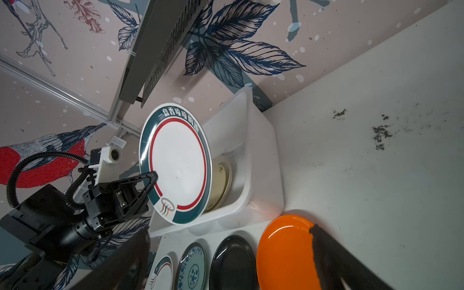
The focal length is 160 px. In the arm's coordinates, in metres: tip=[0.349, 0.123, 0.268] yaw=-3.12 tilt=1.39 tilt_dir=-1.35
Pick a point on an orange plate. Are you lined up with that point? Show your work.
Orange plate: at (286, 268)
Going straight down, the gripper lands at: (370, 289)
Gap right in the picture ≈ -0.117 m
Gap up in the picture ≈ 0.042 m
Picture right, in the arm's axes = (cos(yaw), sin(yaw)) = (cos(-3.12), sin(-3.12)) = (-1.000, -0.022)
Picture up, in the arm's axes = (-sin(yaw), cos(yaw)) = (0.022, -1.000)
Move = gap right * picture right + gap up * picture up = -0.117 * (-1.000, -0.022) + 0.042 * (0.022, -1.000) = (0.118, -0.039) m
New position = tip + move = (0.349, 0.123) + (0.118, -0.039) = (0.467, 0.084) m
Distance to move = sqrt(0.118^2 + (-0.039)^2) = 0.124 m
Lined up (within 0.02 m)? 0.124 >= 0.02, so no
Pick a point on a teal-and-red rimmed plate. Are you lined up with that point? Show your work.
Teal-and-red rimmed plate: at (174, 148)
Going straight down, the gripper lands at: (370, 289)
Gap right in the picture ≈ -0.127 m
Gap up in the picture ≈ 0.161 m
Picture right, in the arm's axes = (cos(yaw), sin(yaw)) = (cos(-3.12), sin(-3.12)) = (-1.000, -0.022)
Picture up, in the arm's axes = (-sin(yaw), cos(yaw)) = (0.022, -1.000)
Move = gap right * picture right + gap up * picture up = -0.127 * (-1.000, -0.022) + 0.161 * (0.022, -1.000) = (0.131, -0.158) m
New position = tip + move = (0.349, 0.123) + (0.131, -0.158) = (0.480, -0.035) m
Distance to move = sqrt(0.131^2 + (-0.158)^2) = 0.205 m
Lined up (within 0.02 m)? 0.205 >= 0.02, so no
